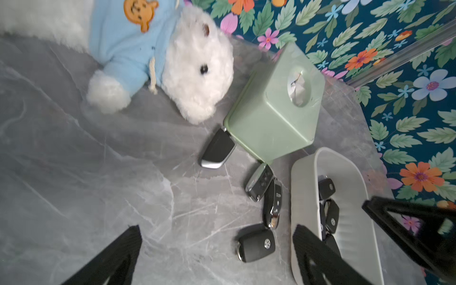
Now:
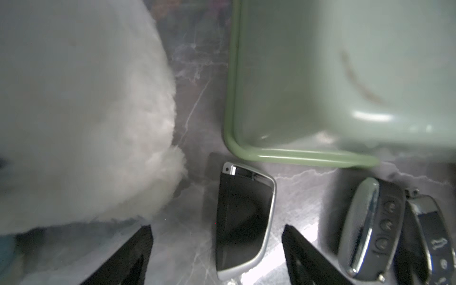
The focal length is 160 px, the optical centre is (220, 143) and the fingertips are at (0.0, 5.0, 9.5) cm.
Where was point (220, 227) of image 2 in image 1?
[210, 146]
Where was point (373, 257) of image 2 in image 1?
[258, 186]
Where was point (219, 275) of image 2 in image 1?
[201, 162]
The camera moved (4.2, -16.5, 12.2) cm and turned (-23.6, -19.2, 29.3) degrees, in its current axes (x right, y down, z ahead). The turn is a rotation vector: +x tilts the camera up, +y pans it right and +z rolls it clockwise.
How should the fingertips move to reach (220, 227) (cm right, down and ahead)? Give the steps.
Match in image 1: (210, 146)
Lens distortion: small
Without the rotation = (210, 146) rotated by (23.6, 19.2, -29.3) degrees = (249, 68)
Shift in y = 68 - 227 = -159 px
Pixels from centre = 68 - 143 = -75 px
Depth = (focal length * move down - pixels from centre * move ahead) / shift = (160 * (-16.5) - (-75) * 12.2) / (-159) = (-2640 - (-915)) / (-159) = -1725 / (-159) = 10.8 cm
Right of the camera ≈ 0.0 cm
Down from the camera ≈ 5.4 cm
From the fingertips = (right, down, depth) - fingertips = (0.0, 5.4, 10.8) - (0.0, 5.0, 9.5) = (0.0, 0.4, 1.3) cm
Would closing now pinch that exact spot? maybe
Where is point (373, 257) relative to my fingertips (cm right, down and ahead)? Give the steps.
Match in image 1: (258, 186)
Lens distortion: small
Without the rotation = (258, 186) rotated by (23.6, 19.2, -29.3) degrees = (322, 79)
Shift in y = 79 - 257 = -178 px
Pixels from centre = 79 - 143 = -64 px
Depth = (focal length * move down - pixels from centre * move ahead) / shift = (160 * (-16.5) - (-64) * 12.2) / (-178) = (-2640 - (-780.8)) / (-178) = -1859.2 / (-178) = 10.4 cm
Right of the camera ≈ 10.0 cm
Down from the camera ≈ 7.0 cm
From the fingertips = (right, down, depth) - fingertips = (10.0, 7.0, 10.4) - (0.0, 5.0, 9.5) = (10.0, 2.0, 0.9) cm
Would closing now pinch that exact spot? no
